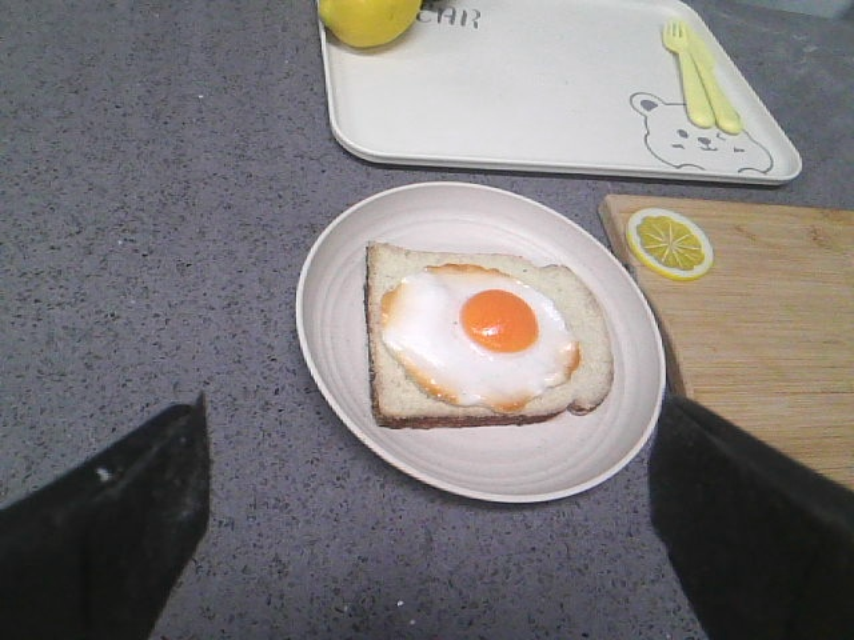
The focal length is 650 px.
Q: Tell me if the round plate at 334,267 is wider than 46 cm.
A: No.
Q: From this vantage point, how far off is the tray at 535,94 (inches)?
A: 20.6 in.
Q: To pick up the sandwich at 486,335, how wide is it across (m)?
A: It's about 0.135 m across.
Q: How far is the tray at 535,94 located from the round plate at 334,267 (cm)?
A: 25.9 cm
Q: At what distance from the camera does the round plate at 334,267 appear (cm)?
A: 35.8 cm from the camera.
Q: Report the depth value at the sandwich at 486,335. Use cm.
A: 33.6 cm from the camera.
